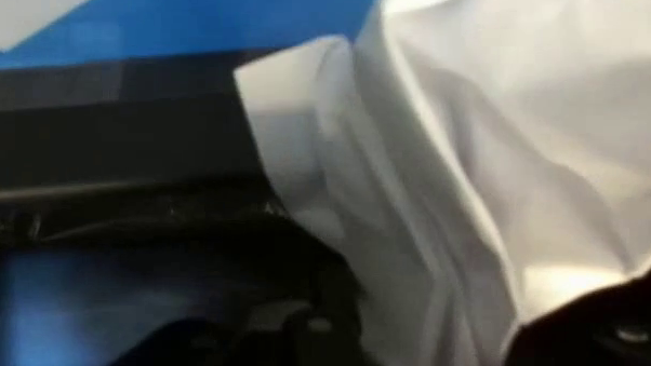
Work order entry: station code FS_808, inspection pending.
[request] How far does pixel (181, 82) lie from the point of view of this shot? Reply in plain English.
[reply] Looking through the camera, pixel (181, 82) is about 139 millimeters away.
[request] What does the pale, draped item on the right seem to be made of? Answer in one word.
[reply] Fabric
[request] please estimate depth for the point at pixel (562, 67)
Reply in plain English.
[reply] Measured from the camera, the point at pixel (562, 67) is 135 millimeters away.
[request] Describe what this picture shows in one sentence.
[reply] A blurry close-up shows folded, creased white material on the right beside a dark, shiny surface, with a patch of blue at the top.
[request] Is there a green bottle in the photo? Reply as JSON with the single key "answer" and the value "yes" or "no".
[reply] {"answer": "no"}
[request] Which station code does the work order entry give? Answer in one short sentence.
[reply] The station code is FS_808.
